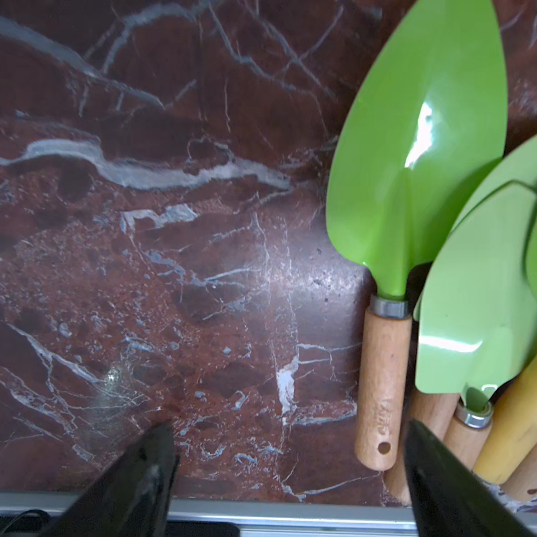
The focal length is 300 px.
Operator: What advance is still needed to bring the fingertips level with the yellow handle at column 532, row 408?
Robot: 4.6 cm.
Operator: How far should you strafe to line up with the yellow handle at column 532, row 408?
Robot: Right 12.8 cm.
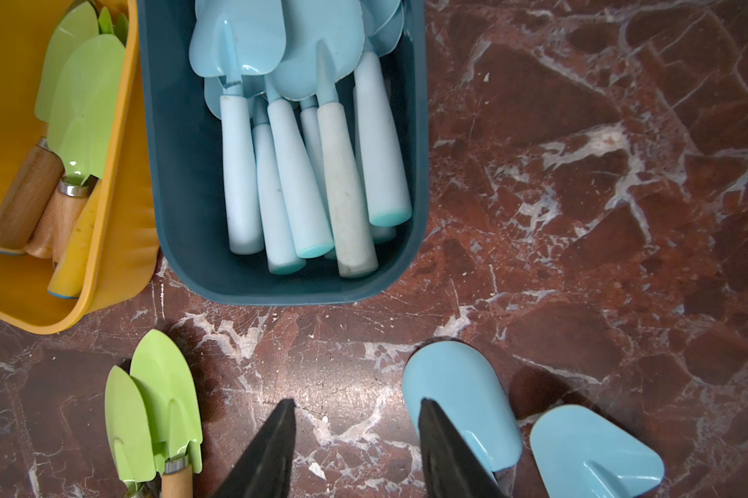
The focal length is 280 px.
Operator: What advance is still needed to bring the fingertips level with the blue box at column 172, row 193?
Robot: 11.6 cm.
Operator: How far should you strafe to line up with the blue box at column 172, row 193?
Robot: Left 12.2 cm.
